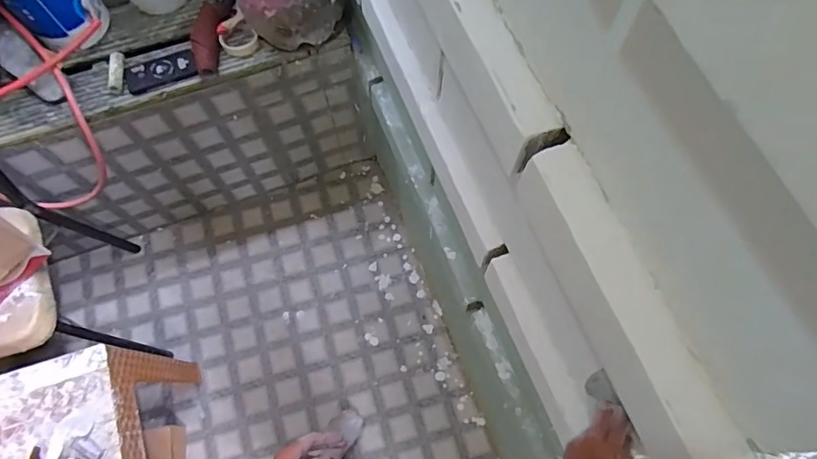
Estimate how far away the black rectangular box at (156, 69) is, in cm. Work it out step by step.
Edge pixels: (125, 84), (195, 61)
True span ≈ 17.7 cm
Apparent span = √((195 − 125)² + (84 − 61)²) = 74 px
Focal length ≈ 490 px
Distance from the camera = focal length × true span ÷ apparent span = 490 × 17.7 ÷ 74 = 117.2 cm
